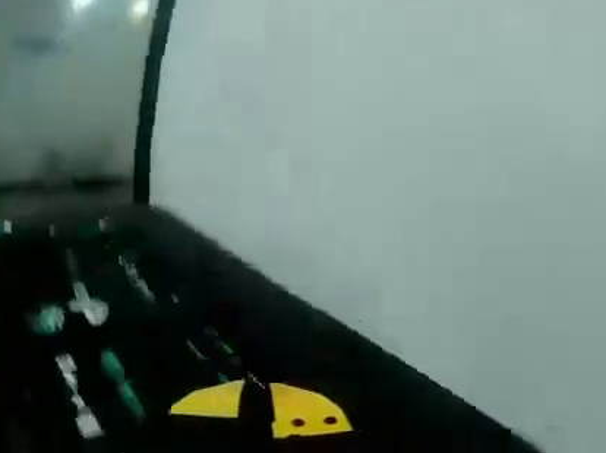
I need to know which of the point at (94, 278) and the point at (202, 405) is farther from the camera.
point at (94, 278)
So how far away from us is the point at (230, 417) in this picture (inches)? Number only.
3.0
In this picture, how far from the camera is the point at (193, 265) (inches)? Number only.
14.2
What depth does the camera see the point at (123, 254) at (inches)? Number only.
13.1
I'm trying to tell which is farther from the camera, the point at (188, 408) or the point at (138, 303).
point at (138, 303)
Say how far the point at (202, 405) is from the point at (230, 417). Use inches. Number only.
0.5
